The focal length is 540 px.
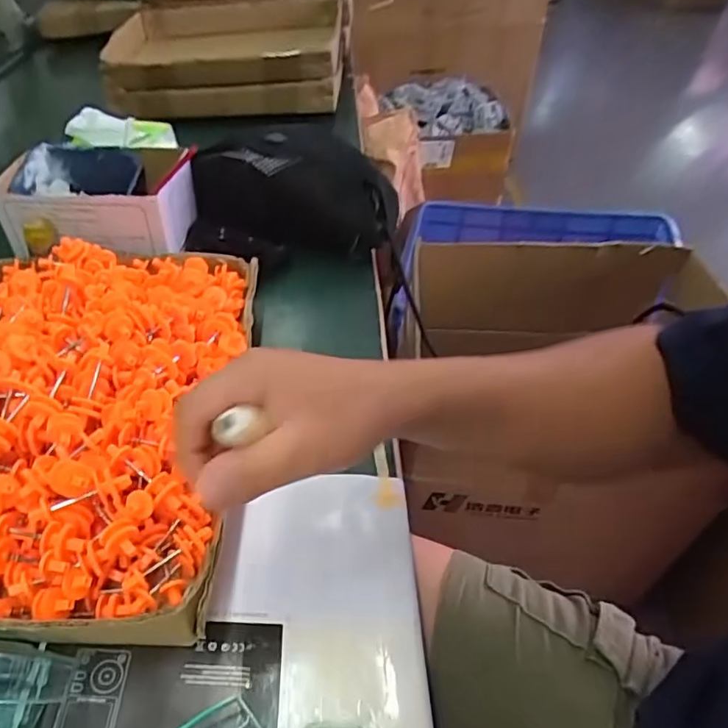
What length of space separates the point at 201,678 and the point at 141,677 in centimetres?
3.6

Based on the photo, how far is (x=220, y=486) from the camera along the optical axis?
24.1cm

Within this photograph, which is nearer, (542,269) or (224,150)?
(224,150)

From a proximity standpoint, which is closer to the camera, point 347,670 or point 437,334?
point 347,670

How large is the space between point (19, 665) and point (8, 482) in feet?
0.346

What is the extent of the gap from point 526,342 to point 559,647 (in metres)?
0.772

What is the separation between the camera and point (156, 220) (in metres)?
0.533

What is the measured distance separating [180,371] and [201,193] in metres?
0.296

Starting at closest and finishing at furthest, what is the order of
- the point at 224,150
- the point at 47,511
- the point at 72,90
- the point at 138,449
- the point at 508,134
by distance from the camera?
1. the point at 47,511
2. the point at 138,449
3. the point at 224,150
4. the point at 72,90
5. the point at 508,134

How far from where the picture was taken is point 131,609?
0.944 ft

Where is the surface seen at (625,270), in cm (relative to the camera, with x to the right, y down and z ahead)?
(43.0, -14.8, 103.9)

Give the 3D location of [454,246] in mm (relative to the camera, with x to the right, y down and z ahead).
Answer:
(142, -191, 992)

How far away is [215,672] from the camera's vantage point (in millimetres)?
286

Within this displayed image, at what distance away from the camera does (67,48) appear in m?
1.308

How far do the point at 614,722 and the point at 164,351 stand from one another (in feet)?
1.388

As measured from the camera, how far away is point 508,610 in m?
0.449

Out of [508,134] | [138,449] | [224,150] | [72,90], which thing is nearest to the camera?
[138,449]

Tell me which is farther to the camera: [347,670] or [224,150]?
[224,150]

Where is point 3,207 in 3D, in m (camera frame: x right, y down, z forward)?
(-0.362, -0.157, 0.519)

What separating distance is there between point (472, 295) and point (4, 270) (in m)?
0.787

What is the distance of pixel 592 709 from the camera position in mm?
401

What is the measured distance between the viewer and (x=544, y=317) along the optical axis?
1.107 m

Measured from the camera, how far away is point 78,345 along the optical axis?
0.375 meters
